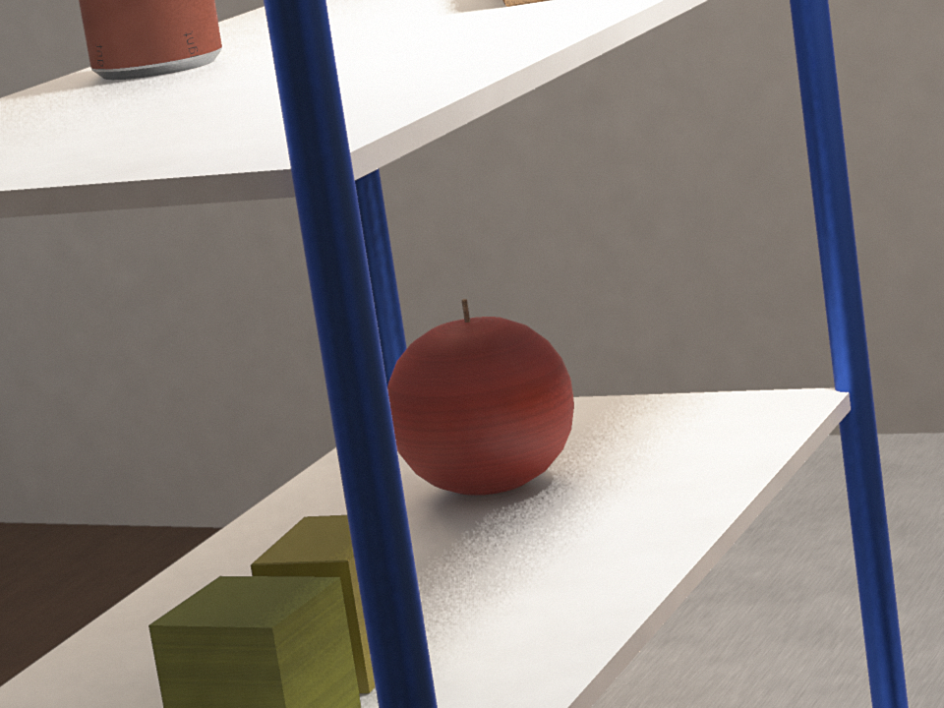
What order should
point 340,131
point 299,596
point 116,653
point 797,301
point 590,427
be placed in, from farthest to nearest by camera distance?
1. point 797,301
2. point 590,427
3. point 116,653
4. point 299,596
5. point 340,131

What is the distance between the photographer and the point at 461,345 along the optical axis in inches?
45.76

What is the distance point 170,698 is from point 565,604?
0.18m

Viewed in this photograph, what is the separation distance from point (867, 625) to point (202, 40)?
466 millimetres

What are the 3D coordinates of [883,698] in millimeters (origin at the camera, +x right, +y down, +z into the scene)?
(201, 169, 1306)

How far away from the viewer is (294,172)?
76.6cm

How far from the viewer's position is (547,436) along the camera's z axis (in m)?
1.17

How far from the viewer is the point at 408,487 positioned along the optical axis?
122.2 cm

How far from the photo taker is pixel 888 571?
1.29m

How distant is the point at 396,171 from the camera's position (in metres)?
4.59

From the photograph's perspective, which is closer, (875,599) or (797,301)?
(875,599)

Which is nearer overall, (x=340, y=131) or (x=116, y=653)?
(x=340, y=131)

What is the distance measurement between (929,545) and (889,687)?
0.44m

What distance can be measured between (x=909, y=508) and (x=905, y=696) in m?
0.51

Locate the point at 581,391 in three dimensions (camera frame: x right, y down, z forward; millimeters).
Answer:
(187, 64, 4542)

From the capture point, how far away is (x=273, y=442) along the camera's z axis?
4.88m

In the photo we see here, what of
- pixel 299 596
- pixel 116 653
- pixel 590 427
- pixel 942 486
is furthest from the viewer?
pixel 942 486

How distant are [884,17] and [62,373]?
1798 millimetres

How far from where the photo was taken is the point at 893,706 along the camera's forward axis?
4.285ft

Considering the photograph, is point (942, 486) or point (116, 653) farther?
point (942, 486)

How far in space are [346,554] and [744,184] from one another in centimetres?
338.2

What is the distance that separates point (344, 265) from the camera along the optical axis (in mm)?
769

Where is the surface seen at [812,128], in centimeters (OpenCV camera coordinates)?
(15.8, -10.5, 124.1)
